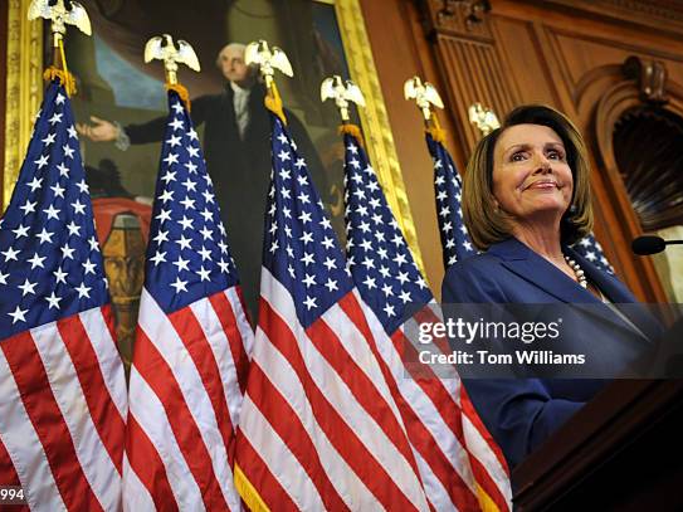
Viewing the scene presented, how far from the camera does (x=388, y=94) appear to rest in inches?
213

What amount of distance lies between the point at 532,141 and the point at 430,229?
2.66m

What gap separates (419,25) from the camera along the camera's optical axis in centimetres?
596

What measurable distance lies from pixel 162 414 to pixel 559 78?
15.7 feet

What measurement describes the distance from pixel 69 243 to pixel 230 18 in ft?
8.28

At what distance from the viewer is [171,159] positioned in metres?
3.69

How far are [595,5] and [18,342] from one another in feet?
20.2

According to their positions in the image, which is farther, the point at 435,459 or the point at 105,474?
the point at 435,459

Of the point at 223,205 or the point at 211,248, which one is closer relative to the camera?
the point at 211,248

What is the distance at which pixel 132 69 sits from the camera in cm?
457

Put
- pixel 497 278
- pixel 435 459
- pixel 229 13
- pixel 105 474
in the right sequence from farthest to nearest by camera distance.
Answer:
pixel 229 13 > pixel 435 459 > pixel 105 474 > pixel 497 278

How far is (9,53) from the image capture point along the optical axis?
4255 millimetres

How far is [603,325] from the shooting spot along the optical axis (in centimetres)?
171

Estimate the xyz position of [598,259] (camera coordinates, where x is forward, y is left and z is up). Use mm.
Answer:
(4409, -1542, -23)

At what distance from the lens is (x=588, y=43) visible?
6795mm

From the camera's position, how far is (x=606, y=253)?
5.43 m

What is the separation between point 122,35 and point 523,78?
3256mm

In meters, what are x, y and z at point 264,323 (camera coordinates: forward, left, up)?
(3.31, 0.35, -0.31)

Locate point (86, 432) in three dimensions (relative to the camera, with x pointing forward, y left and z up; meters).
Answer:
(2.85, 1.00, -0.69)

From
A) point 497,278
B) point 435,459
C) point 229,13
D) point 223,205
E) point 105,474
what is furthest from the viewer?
point 229,13

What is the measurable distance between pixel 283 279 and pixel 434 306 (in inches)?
37.7

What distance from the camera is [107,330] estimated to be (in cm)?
309

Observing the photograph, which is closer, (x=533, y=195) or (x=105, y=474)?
(x=533, y=195)
